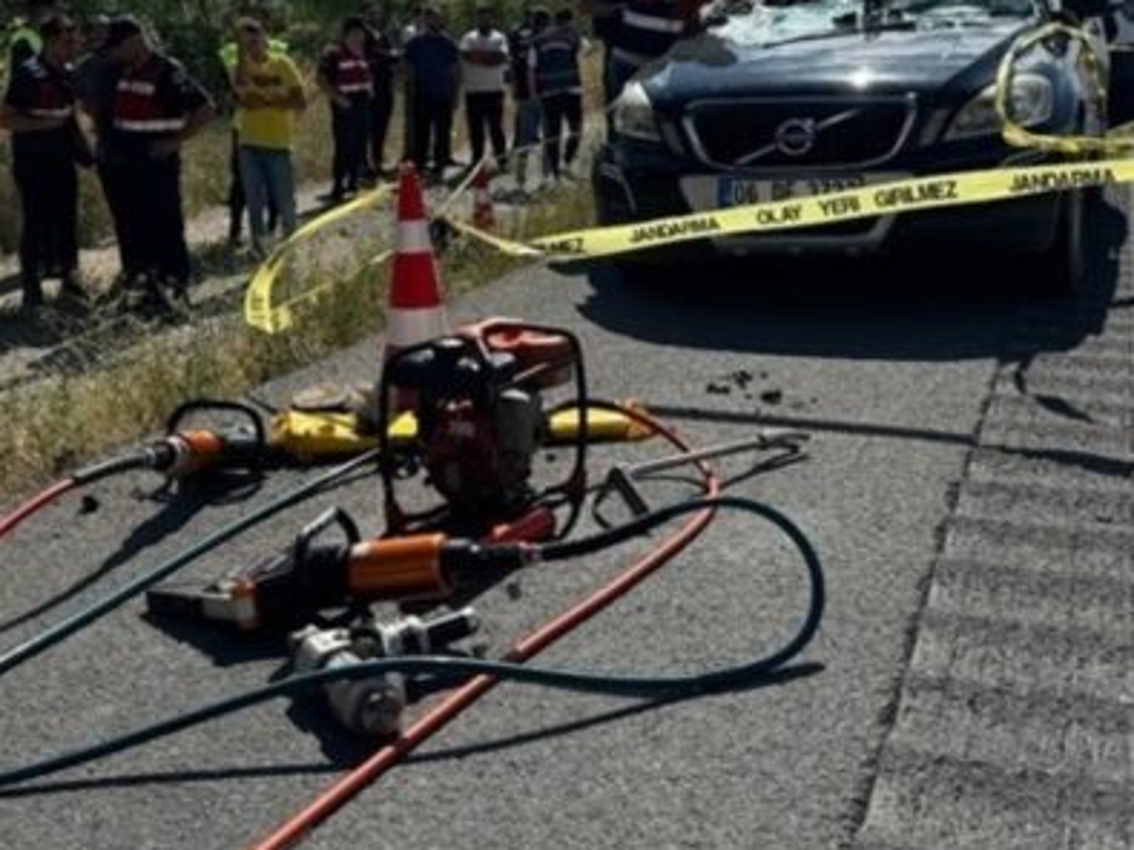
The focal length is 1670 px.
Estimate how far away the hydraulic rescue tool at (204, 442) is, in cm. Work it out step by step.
Edges: (155, 446), (270, 447)
Physical size parallel to the image plane ≈ 33.2 cm
Apparent size = √((270 − 155)² + (447 − 446)²) = 115 px
Depth = focal length × physical size / apparent size = 1670 × 33.2 / 115 = 482.1 cm
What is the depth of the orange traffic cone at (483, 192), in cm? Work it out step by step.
Edges: (481, 160), (486, 231)
Physical size parallel to the image plane ≈ 41.0 cm
Apparent size = √((486 − 481)² + (231 − 160)²) = 71 px
Depth = focal length × physical size / apparent size = 1670 × 41.0 / 71 = 964.4 cm
